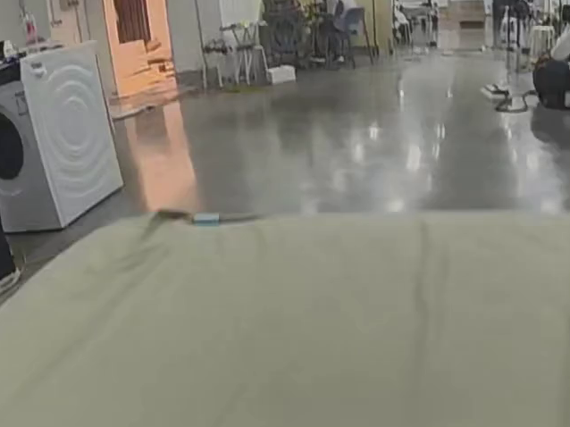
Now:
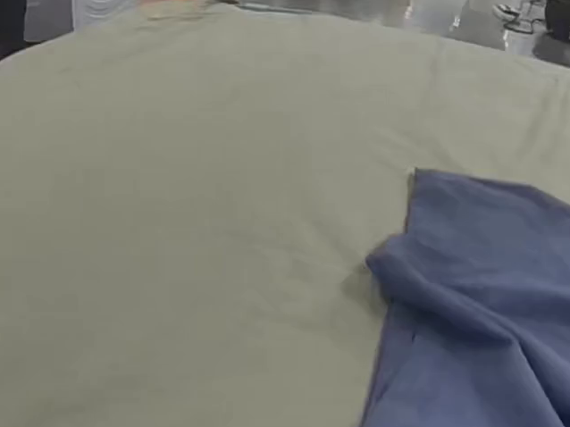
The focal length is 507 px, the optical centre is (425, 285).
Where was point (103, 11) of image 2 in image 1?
[83, 189]
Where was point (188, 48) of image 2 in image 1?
[117, 339]
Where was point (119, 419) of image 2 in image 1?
out of view
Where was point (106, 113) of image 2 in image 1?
out of view
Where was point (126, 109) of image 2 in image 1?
out of view
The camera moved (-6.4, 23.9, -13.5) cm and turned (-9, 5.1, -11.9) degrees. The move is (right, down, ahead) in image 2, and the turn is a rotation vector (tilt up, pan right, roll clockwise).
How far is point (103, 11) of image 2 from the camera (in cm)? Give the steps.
Same point in image 1: (83, 189)
Lens distortion: too large to triangulate
Estimated depth ≈ 200.3 cm
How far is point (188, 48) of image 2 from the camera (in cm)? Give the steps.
Same point in image 1: (117, 339)
Lens distortion: too large to triangulate
Estimated depth ≈ 61.7 cm
